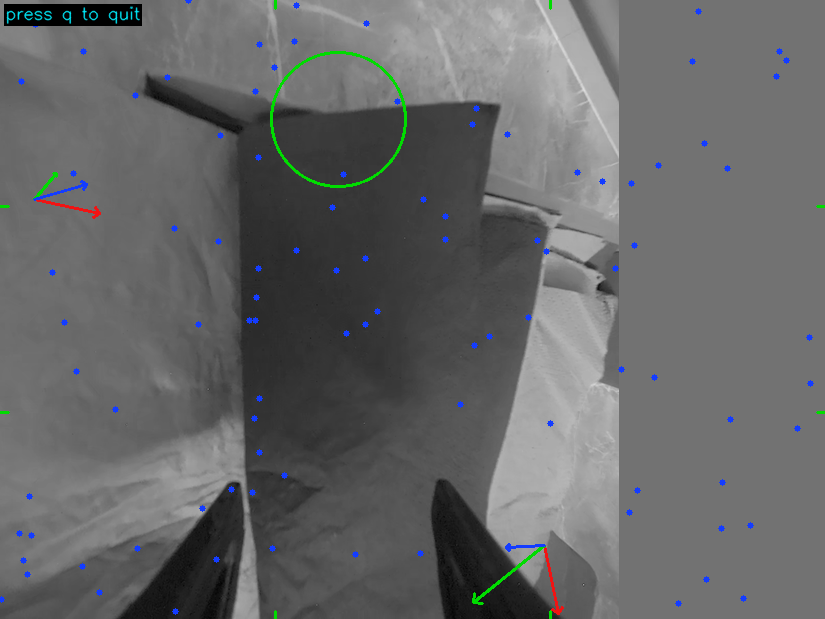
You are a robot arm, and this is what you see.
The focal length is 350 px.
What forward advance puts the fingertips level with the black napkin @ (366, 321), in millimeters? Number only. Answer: 28
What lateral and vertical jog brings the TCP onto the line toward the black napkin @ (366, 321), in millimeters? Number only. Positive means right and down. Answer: [7, -37]
